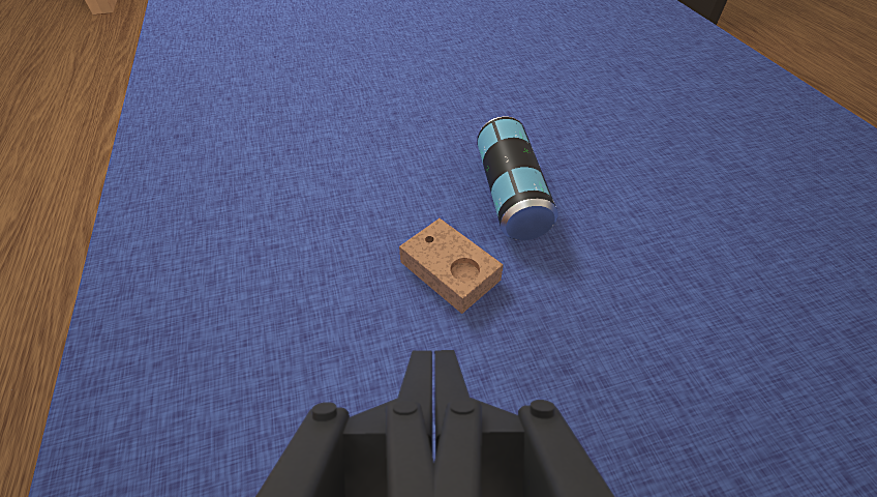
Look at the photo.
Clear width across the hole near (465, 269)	1 in
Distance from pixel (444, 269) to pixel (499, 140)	6 in
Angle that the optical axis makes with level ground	49 deg
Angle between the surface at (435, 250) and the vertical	90 deg
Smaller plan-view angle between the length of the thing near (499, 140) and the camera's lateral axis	83 deg
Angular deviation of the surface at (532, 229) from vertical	0 deg
